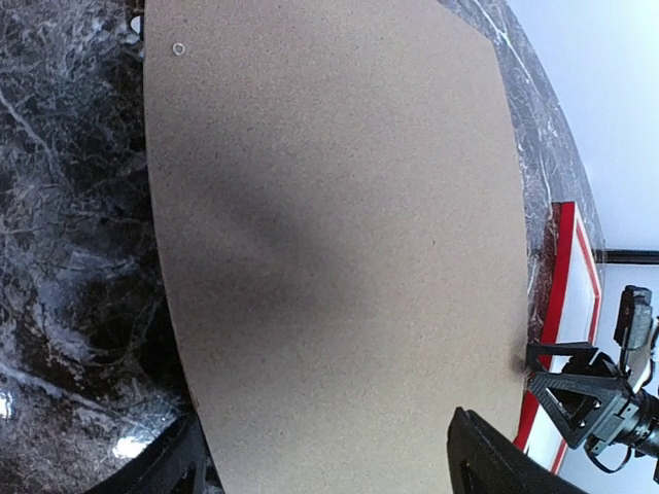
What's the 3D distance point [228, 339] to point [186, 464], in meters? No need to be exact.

About 0.05 m.

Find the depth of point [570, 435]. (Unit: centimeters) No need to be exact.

It's roughly 21 cm from the lens.

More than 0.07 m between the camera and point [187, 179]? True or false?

true

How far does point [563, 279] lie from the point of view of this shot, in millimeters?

Looks like 345 mm.

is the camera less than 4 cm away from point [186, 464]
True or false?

false

